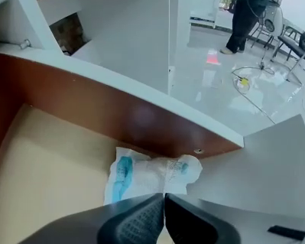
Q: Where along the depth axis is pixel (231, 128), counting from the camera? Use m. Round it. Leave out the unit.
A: 0.77
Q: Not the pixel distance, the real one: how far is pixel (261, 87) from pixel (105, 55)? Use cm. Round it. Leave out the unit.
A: 154
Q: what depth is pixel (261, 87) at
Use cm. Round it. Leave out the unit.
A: 97
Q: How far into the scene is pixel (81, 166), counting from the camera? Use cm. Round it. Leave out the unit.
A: 16
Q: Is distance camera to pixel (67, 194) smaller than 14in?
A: yes
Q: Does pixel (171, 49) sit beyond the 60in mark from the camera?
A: no
